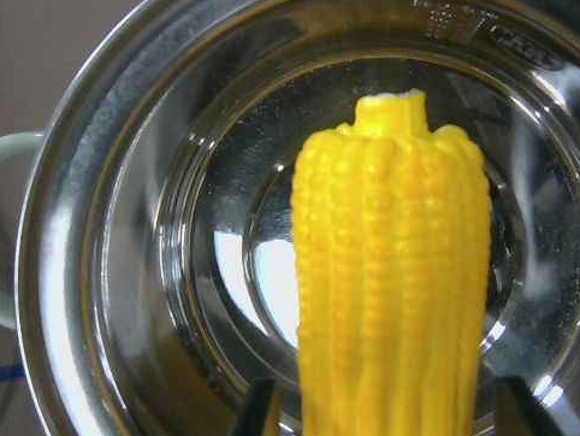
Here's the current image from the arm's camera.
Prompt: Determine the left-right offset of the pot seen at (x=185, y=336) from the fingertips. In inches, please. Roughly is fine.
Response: 3 inches to the left or so.

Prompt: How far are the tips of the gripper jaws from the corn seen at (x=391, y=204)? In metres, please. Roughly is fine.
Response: My estimate: 0.06 metres.

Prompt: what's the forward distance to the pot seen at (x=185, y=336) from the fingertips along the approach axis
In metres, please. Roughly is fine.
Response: Around 0.09 metres to go.

